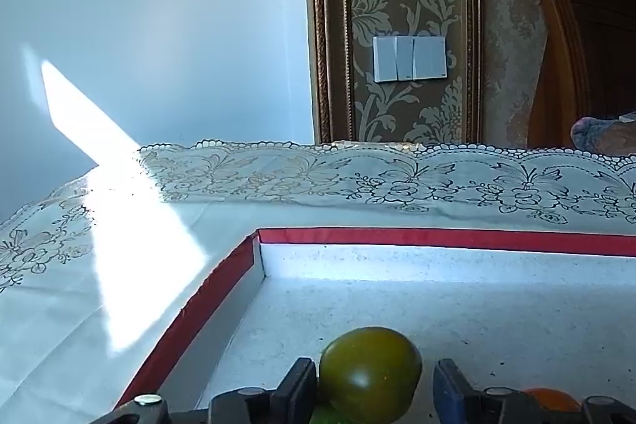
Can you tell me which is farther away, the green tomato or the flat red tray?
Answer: the flat red tray
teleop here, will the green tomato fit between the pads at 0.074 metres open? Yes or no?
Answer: yes
